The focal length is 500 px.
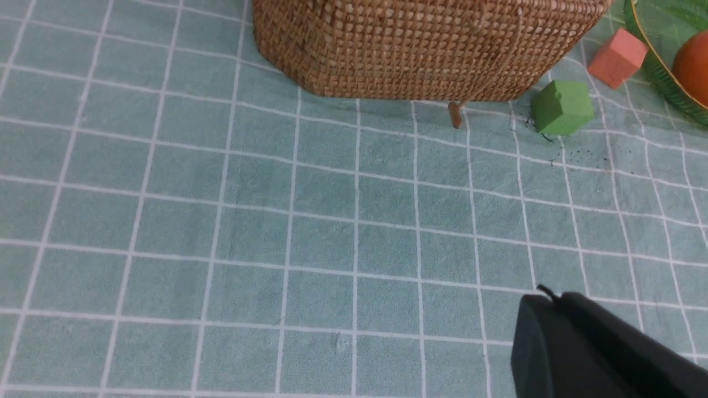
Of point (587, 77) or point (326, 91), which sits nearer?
point (326, 91)

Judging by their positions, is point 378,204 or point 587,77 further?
point 587,77

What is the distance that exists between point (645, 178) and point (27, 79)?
50.6 cm

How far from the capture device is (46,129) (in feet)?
1.056

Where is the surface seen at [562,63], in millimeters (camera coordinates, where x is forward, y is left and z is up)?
(491, -201, 139)

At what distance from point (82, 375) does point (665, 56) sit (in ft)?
2.033

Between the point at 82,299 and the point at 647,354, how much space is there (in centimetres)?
29.2

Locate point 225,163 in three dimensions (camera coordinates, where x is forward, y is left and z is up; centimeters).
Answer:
(34.7, 9.1, 2.9)

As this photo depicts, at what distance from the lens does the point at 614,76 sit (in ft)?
1.614

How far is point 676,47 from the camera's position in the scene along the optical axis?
1.854ft

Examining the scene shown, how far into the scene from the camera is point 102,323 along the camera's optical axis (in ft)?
0.943

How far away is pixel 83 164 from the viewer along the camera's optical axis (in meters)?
0.320

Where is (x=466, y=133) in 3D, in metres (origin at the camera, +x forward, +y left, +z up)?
(0.416, -0.091, 0.060)

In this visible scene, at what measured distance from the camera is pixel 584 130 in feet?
1.527

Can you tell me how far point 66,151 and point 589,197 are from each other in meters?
0.404

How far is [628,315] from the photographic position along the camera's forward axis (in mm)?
399

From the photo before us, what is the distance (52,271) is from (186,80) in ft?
0.515

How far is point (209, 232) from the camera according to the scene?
325mm

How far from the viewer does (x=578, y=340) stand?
0.303 feet

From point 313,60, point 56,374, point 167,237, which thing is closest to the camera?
point 56,374

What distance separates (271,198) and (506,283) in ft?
0.605

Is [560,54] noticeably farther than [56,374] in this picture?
Yes

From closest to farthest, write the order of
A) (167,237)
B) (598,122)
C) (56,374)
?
(56,374)
(167,237)
(598,122)
